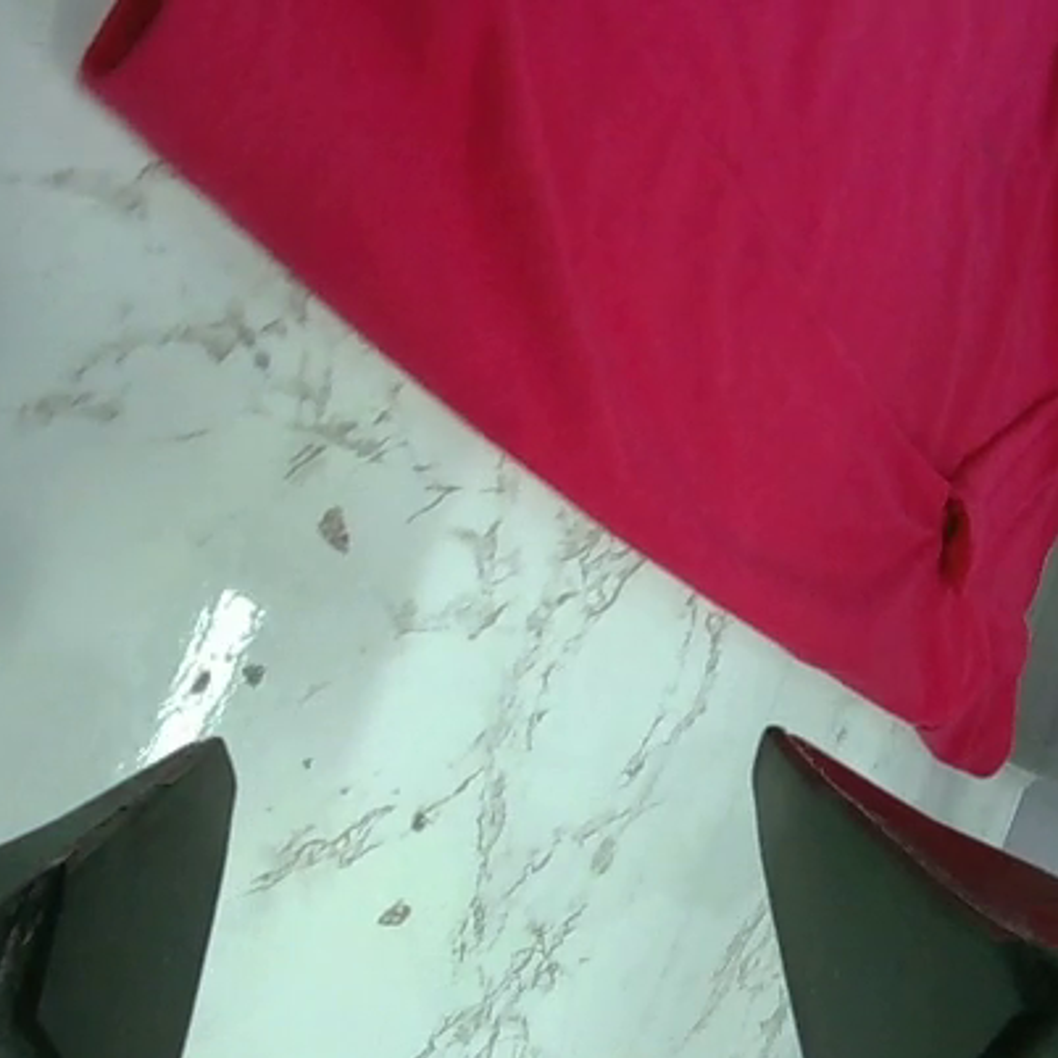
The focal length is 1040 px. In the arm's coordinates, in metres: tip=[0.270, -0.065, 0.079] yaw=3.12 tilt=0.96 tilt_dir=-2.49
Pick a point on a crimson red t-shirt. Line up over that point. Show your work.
Crimson red t-shirt: at (775, 269)
Going straight down, the gripper lands at: (201, 649)
Offset right in the image ~ 0.200 m
Offset up in the image ~ 0.067 m
Image right, in the arm's axes = (cos(yaw), sin(yaw)) = (cos(3.12), sin(3.12)) = (-1.000, 0.022)
Image up, in the arm's axes = (-sin(yaw), cos(yaw)) = (-0.022, -1.000)
Move = offset right * image right + offset up * image up = 0.200 * (-1.000, 0.022) + 0.067 * (-0.022, -1.000) = (-0.201, -0.063) m
New position = tip + move = (0.270, -0.065) + (-0.201, -0.063) = (0.069, -0.128) m
Length of the move = sqrt((-0.201)**2 + (-0.063)**2) = 0.211 m
Lined up already (within 0.02 m)? 0.211 >= 0.02, so no
